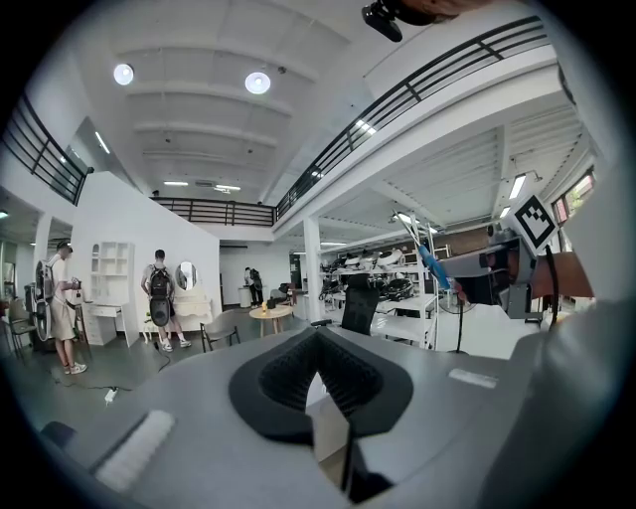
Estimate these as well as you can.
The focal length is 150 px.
Does the gap between the lens and the spot at pixel <216, 247> exceed 500 centimeters? Write 1 for yes and 0 for no.
Answer: 0
camera to the spot at pixel <447, 232> longer than camera to the spot at pixel <354, 153>? Write 1 for yes and 0 for no.
Answer: 1
Which is farther from the spot the photo was taken from, the spot at pixel <361, 134> or the spot at pixel <179, 230>?
Answer: spot at pixel <179, 230>
Quick one: depth of the spot at pixel <435, 311>, in centimeters? Just the number.
Answer: 165
Give an estimate of the distance between the spot at pixel <435, 311> and the spot at pixel <179, 230>. Give it in centimeters. Just the number.
Answer: 470
Tell me the distance between the camera and the spot at pixel <387, 271>. Give it in centimeters. Just the number.
Answer: 171
